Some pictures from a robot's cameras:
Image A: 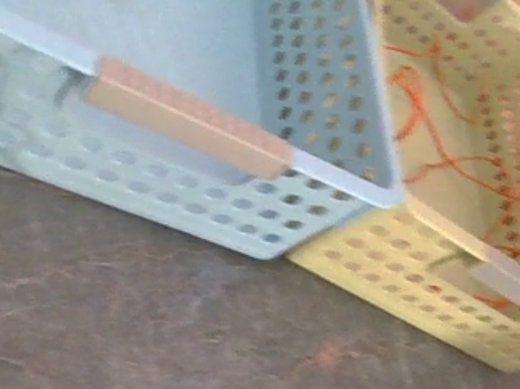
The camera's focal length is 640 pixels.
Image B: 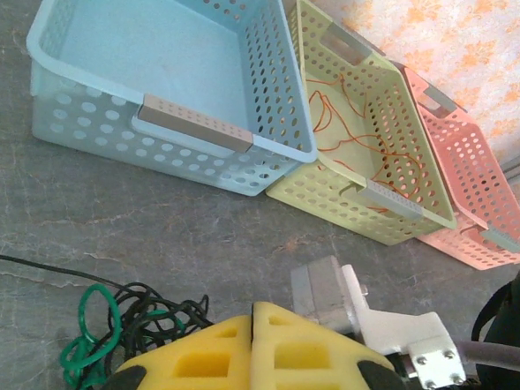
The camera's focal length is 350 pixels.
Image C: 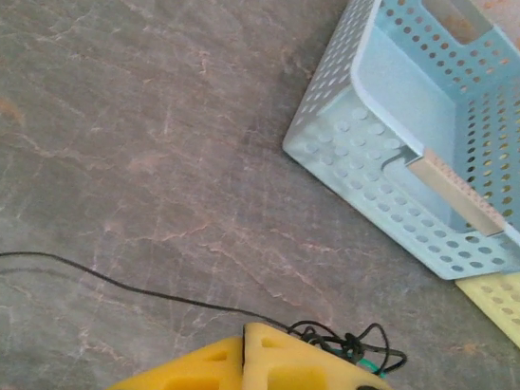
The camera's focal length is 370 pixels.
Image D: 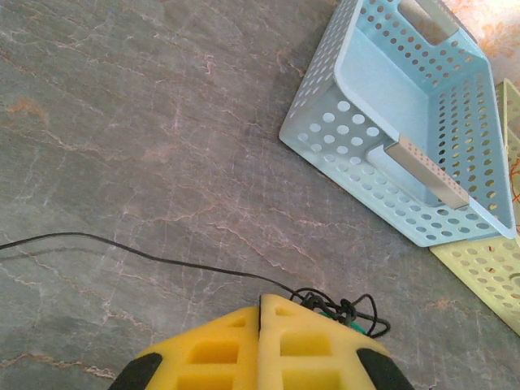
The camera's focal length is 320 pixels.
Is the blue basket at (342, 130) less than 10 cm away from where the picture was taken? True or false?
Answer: False
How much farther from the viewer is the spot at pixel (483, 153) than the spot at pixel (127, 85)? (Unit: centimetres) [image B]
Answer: Just about 31 cm.
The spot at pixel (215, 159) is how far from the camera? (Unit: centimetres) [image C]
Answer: The depth is 25 cm.
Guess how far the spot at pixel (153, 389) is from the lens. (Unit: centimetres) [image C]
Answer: Somewhere near 6 cm.
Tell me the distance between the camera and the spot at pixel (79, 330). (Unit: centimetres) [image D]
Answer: Close to 16 cm.
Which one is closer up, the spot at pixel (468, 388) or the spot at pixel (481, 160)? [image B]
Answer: It looks like the spot at pixel (468, 388) is nearer.
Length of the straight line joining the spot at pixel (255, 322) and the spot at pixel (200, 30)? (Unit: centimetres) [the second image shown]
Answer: I get 43 cm.
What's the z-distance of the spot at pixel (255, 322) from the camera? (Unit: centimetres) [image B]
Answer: Depth: 7 cm.
